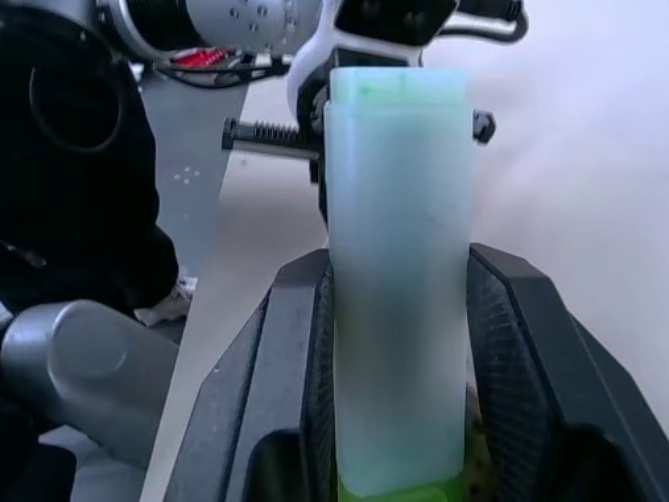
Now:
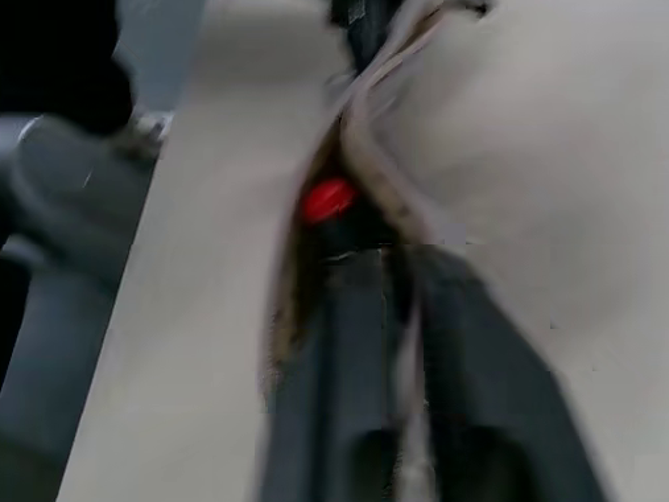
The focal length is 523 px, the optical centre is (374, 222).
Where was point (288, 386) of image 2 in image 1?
on the gripper
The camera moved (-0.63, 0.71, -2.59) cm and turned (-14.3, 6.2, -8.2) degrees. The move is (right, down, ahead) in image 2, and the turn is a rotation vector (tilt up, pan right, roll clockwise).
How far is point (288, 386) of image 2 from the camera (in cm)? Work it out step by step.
In image 1: it moves with the camera, so can't triangulate
Depth by eye ≈ 6.5 cm
